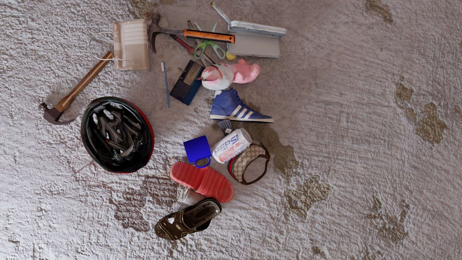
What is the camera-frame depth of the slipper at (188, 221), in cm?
115.9
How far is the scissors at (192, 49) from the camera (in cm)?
120.5
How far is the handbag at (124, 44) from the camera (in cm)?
115.5
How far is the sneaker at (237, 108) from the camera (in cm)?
120.6
